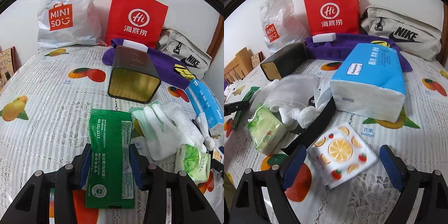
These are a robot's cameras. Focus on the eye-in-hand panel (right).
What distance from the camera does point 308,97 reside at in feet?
0.583

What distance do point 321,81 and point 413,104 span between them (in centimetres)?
18.0

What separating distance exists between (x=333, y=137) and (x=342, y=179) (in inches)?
2.09

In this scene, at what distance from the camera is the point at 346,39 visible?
0.371 metres

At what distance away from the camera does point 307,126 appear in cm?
12.8

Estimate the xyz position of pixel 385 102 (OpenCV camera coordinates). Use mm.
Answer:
(56, -11, 111)

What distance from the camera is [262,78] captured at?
0.283 meters

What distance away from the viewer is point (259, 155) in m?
0.124

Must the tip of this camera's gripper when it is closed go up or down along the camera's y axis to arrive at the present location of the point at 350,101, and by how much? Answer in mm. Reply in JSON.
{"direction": "up", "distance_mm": 56}

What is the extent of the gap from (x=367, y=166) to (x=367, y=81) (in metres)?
0.093

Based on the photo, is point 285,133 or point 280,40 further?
point 280,40

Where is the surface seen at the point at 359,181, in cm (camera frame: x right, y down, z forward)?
(2.4, 7.4, 9.4)

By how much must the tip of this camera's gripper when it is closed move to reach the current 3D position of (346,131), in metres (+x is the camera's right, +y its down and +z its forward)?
(0.004, -0.018, 0.006)

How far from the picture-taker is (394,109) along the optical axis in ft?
0.369

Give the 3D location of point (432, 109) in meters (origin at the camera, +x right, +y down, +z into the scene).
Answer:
(0.176, -0.008, 0.135)

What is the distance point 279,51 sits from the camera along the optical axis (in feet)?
0.750

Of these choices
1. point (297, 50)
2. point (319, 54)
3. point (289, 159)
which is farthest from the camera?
point (319, 54)

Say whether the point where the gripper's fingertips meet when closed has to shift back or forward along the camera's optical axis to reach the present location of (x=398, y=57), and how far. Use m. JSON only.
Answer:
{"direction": "forward", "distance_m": 0.020}

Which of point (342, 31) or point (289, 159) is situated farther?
point (342, 31)

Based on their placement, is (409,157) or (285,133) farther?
(285,133)

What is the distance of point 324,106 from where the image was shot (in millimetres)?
141

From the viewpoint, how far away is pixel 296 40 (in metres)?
0.399

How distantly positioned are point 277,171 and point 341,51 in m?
0.270

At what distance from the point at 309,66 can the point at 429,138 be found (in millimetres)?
305

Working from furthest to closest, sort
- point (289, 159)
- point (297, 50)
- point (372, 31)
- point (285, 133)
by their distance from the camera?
point (372, 31) → point (297, 50) → point (285, 133) → point (289, 159)

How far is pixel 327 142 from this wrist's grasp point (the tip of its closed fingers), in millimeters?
21

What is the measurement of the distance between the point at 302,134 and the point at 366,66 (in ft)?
0.367
